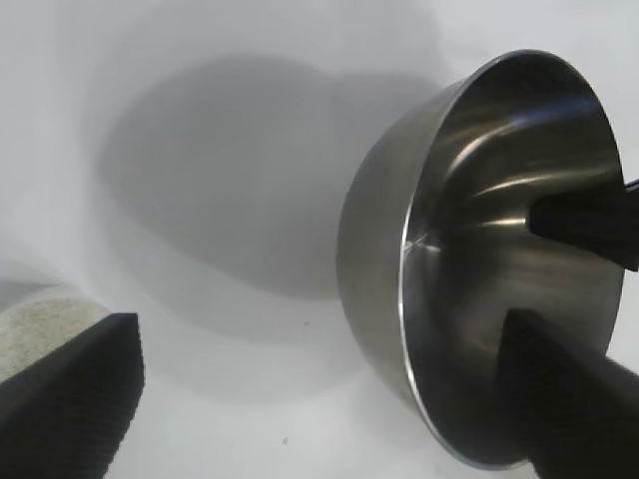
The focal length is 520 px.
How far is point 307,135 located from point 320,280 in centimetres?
10.8

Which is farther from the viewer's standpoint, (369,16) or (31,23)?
(369,16)

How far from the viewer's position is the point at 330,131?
387 mm

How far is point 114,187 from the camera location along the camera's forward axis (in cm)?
31.4

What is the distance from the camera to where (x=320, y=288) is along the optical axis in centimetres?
38.1

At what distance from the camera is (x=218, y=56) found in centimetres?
34.8

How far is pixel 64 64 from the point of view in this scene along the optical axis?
0.303 m

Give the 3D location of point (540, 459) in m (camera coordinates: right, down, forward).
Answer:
(0.044, 0.047, 0.106)

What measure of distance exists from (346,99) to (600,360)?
324 millimetres

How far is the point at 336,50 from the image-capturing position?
15.40 inches

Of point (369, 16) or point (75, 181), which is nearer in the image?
point (75, 181)

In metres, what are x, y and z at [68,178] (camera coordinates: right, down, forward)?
(-0.150, -0.028, 0.302)

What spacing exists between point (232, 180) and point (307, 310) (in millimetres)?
108

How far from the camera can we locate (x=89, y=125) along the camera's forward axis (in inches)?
12.16

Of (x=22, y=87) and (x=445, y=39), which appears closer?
(x=22, y=87)

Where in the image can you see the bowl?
(479, 250)

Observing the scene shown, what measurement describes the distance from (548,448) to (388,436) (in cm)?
32.9

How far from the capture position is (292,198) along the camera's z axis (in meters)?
0.371
